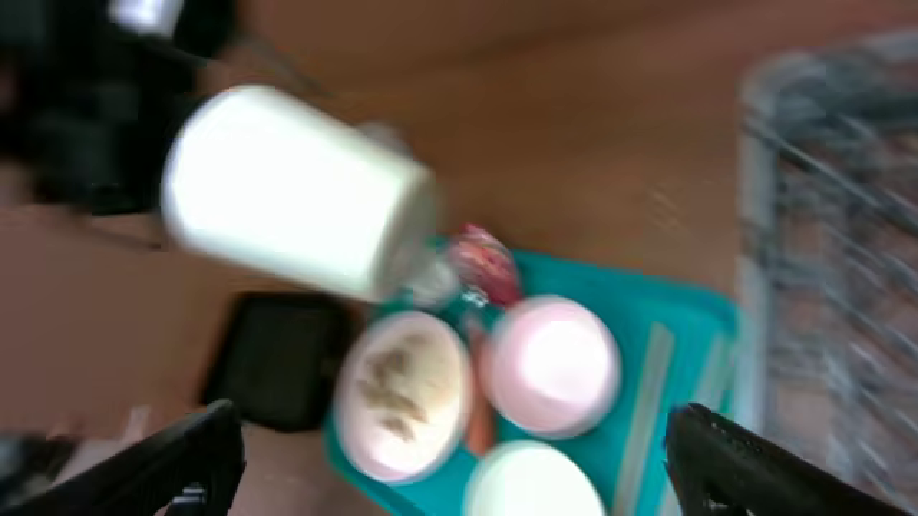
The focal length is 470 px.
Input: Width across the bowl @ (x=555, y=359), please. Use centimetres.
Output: The bowl @ (x=555, y=359) is approximately 11.9 centimetres in width.
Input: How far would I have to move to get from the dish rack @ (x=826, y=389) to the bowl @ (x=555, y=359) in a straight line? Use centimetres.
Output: The direct distance between the dish rack @ (x=826, y=389) and the bowl @ (x=555, y=359) works out to 20.8 centimetres.
